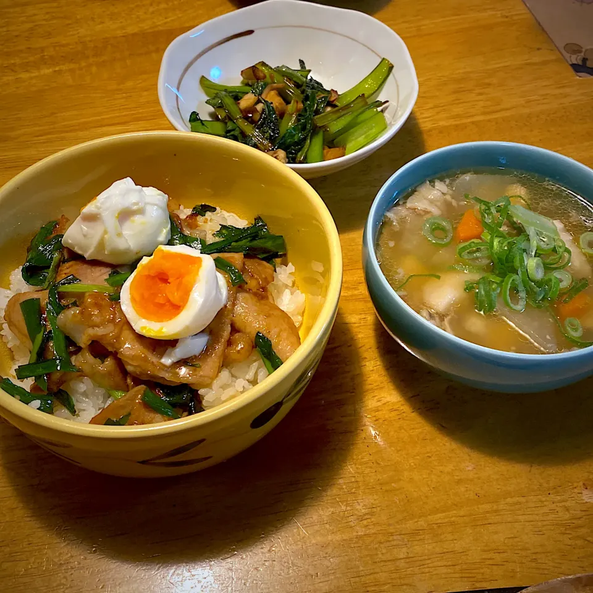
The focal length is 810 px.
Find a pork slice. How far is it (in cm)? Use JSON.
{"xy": [131, 409], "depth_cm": 37.1}
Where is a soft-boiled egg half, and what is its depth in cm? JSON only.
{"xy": [173, 293], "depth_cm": 37.7}
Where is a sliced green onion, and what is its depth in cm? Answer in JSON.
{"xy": [86, 288], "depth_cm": 39.5}
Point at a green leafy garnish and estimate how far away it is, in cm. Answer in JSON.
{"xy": [58, 332], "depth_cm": 38.8}
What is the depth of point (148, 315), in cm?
37.5
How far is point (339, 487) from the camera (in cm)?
39.4
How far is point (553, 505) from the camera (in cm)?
38.8
